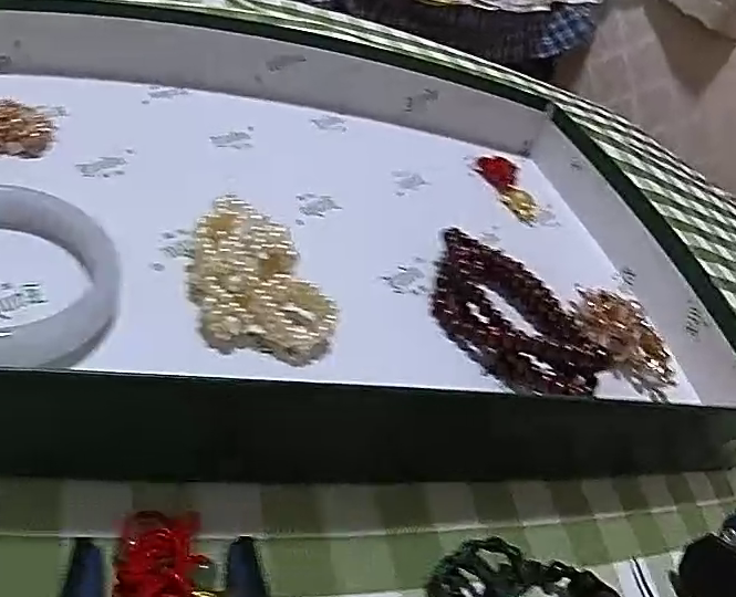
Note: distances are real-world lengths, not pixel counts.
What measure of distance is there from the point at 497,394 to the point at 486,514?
4.3 cm

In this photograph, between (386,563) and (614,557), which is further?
(614,557)

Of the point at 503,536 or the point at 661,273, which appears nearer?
the point at 503,536

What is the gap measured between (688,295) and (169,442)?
234 millimetres

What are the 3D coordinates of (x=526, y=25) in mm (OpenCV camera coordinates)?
(354, -557, 1312)

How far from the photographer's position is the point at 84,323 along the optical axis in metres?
0.157

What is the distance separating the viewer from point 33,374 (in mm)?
104

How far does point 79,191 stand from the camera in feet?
0.670

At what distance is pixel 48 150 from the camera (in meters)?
0.217

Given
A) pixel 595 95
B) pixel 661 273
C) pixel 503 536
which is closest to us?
pixel 503 536

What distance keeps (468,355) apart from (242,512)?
98 mm

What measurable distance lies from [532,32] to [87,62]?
1.285 m

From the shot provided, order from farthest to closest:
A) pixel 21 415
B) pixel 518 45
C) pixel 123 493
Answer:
pixel 518 45 > pixel 123 493 > pixel 21 415

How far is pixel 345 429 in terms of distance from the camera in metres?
0.141

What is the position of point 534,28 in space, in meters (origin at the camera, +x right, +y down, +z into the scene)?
(0.383, -0.571, 1.356)

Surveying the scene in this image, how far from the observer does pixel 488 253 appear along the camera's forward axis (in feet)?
0.822

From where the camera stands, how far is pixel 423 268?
242 millimetres

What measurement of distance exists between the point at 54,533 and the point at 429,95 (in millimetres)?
280

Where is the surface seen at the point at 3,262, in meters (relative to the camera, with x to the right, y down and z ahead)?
(-0.098, -0.012, 0.168)

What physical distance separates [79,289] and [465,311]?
0.394 feet

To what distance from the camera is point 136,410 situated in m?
0.118

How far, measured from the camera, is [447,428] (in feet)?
0.495

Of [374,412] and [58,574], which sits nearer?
[58,574]
